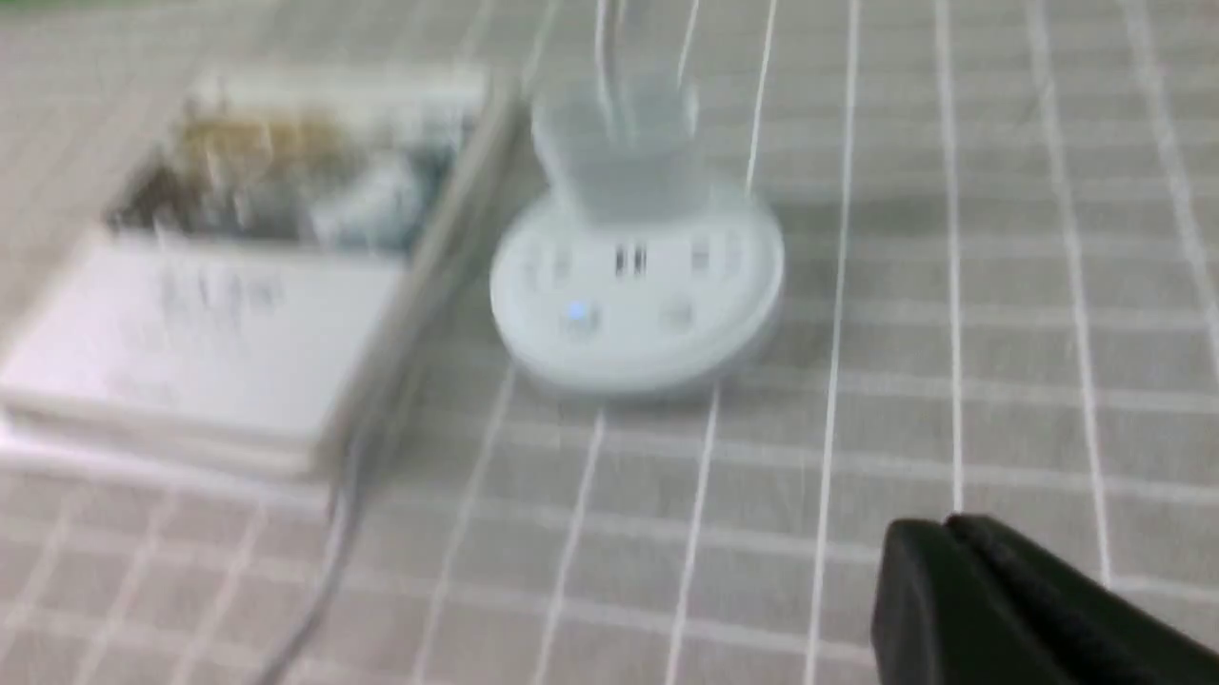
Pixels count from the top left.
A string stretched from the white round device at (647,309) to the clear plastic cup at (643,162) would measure 62 mm.
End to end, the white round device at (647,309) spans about 130 mm.
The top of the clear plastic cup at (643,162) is 86 mm above the tabletop.
